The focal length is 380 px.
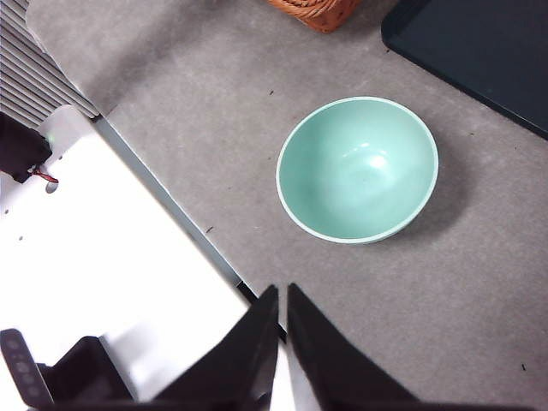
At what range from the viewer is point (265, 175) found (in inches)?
14.84

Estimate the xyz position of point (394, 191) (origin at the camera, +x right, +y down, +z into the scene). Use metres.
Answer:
(0.096, -0.011, 0.326)

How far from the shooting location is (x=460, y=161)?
12.60 inches

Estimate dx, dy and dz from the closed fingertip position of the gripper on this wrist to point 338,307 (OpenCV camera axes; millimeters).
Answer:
(46, 54, 188)

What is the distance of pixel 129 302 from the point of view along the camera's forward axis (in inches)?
14.83

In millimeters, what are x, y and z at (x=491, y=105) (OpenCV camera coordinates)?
(176, -82, 324)

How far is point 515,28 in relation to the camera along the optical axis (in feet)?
1.108

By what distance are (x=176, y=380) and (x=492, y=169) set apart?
308mm

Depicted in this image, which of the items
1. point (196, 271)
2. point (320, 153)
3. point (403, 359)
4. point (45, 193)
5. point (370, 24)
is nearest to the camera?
point (403, 359)

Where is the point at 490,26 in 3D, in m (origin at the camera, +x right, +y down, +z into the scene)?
(0.187, -0.160, 0.347)

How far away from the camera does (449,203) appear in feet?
1.023

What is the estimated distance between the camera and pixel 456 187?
314 mm

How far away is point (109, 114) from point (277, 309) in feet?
1.467

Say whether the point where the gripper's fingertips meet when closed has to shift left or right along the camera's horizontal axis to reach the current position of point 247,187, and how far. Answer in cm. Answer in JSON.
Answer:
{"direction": "left", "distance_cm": 3.4}

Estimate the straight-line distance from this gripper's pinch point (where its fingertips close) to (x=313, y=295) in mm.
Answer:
206

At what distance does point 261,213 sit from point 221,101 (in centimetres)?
14.5

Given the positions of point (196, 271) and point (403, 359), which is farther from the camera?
point (196, 271)

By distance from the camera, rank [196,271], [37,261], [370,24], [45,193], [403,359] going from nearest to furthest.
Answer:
[403,359]
[196,271]
[370,24]
[37,261]
[45,193]

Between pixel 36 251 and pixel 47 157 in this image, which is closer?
pixel 36 251

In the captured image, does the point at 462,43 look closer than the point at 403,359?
No

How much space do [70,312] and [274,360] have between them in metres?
0.366

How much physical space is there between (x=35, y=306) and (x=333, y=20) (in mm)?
430

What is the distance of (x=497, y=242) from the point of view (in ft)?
0.951

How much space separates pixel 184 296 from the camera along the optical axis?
1.183 ft

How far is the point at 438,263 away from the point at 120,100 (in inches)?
16.00

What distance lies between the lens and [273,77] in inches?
16.29

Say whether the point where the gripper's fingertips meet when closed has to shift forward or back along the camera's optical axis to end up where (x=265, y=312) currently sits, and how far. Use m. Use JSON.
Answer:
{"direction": "back", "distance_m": 0.022}
